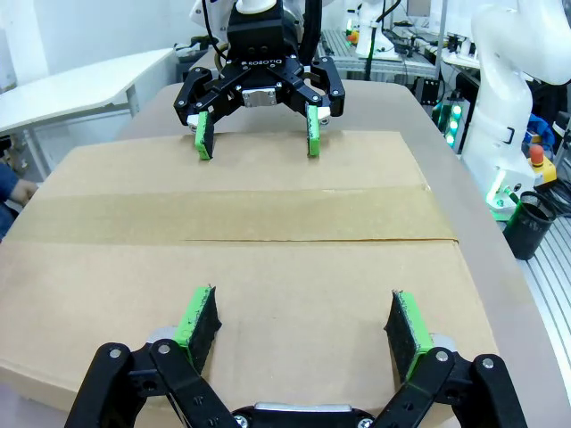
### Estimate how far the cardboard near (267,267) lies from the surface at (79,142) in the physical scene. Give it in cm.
179.4 cm

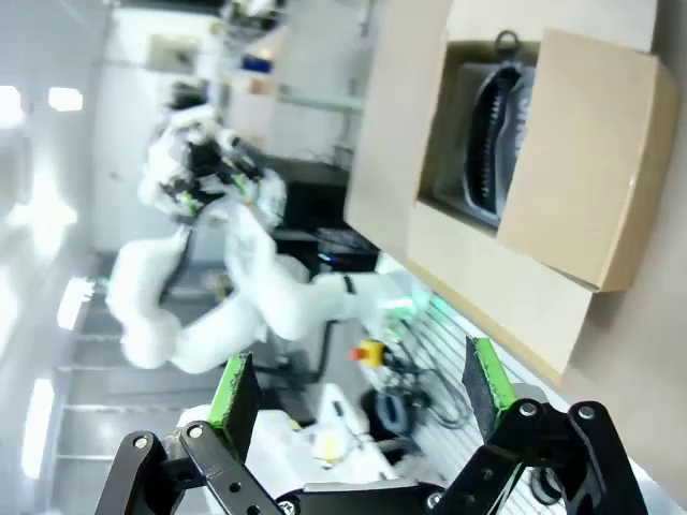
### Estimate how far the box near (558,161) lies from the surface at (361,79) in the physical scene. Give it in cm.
245.0 cm

